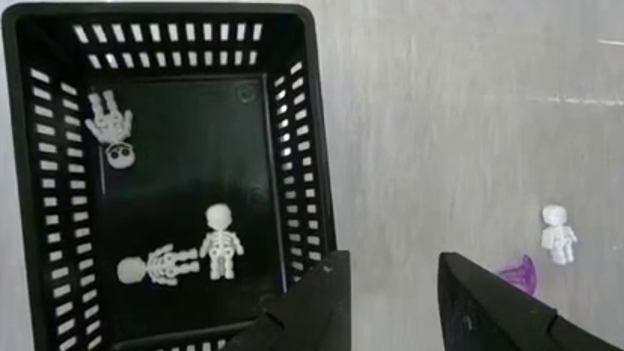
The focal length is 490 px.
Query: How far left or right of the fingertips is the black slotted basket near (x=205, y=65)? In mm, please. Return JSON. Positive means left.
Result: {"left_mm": 79}
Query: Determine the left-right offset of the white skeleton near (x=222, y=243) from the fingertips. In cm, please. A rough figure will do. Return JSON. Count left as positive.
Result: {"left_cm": 7}
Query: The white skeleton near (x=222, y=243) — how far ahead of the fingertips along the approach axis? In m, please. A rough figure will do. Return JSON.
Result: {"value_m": 0.11}
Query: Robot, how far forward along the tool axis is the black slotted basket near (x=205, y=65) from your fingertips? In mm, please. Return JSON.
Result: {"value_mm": 136}
